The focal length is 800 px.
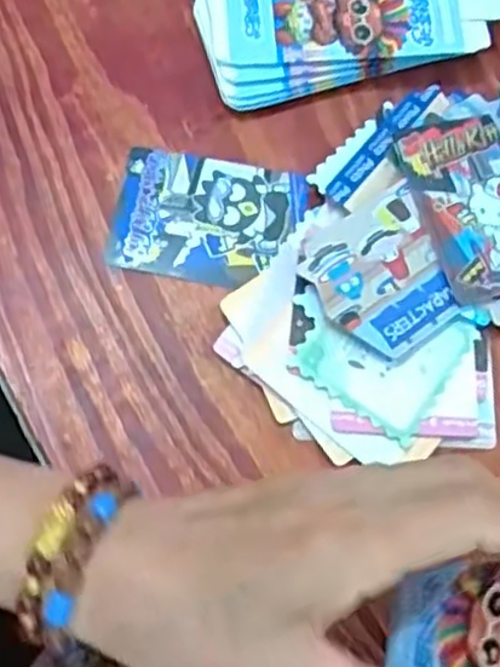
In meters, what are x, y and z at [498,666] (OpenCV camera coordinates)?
(0.073, 0.099, 0.246)

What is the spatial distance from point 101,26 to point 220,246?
0.452 feet

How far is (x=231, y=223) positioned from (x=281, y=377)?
0.08 m

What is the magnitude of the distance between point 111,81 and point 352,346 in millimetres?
180

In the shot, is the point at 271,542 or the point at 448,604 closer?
the point at 271,542

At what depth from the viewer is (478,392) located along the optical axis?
0.36m

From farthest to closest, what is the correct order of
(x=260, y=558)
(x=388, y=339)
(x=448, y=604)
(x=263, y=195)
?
1. (x=263, y=195)
2. (x=388, y=339)
3. (x=448, y=604)
4. (x=260, y=558)

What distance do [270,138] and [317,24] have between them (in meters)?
0.06

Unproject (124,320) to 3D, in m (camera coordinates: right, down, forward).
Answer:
(-0.057, -0.006, 0.363)

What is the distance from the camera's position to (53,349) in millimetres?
358

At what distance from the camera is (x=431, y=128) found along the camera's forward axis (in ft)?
1.25

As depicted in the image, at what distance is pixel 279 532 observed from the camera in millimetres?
240

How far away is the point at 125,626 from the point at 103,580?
0.59 inches

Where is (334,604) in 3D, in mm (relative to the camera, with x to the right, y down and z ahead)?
(24, 77, 232)

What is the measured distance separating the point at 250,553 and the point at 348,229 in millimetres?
171

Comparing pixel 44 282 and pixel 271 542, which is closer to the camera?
pixel 271 542

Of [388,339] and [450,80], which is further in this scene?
[450,80]

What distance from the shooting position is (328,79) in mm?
393

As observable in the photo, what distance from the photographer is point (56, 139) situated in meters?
0.39

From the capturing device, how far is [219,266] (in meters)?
0.37

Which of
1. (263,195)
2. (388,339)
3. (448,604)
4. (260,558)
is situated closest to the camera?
(260,558)

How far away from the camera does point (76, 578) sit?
0.24 m

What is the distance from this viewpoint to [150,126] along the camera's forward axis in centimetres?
39.5
